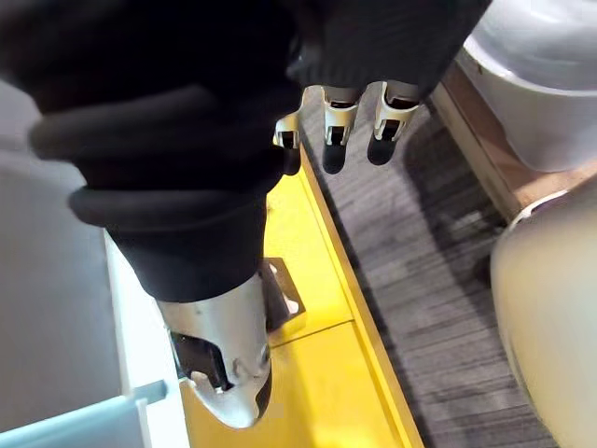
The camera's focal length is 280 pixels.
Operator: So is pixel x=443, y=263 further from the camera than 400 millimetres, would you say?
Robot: yes
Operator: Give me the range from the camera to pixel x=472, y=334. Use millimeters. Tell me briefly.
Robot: 527 millimetres from the camera.
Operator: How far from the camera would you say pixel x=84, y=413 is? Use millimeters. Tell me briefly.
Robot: 746 millimetres from the camera.
